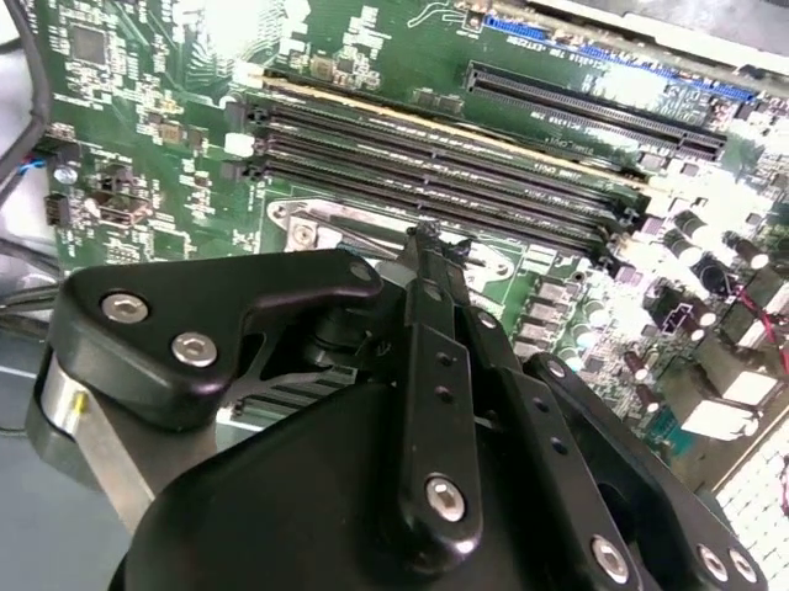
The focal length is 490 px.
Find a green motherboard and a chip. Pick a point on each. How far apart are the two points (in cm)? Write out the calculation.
Green motherboard: pixel (475, 148), depth ≈ 17.6 cm
Chip: pixel (89, 43), depth ≈ 17.0 cm
Gap across the image ≈ 14.1 cm
Depth gap = 17.6 - 17.0 = 0.6 cm
Total distance = sqrt(gap across the image^2 + depth gap^2) = sqrt(14.1^2 + 0.6^2) = 14.1 cm
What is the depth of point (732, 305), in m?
0.203
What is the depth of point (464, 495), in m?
0.064
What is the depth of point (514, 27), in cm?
15.6
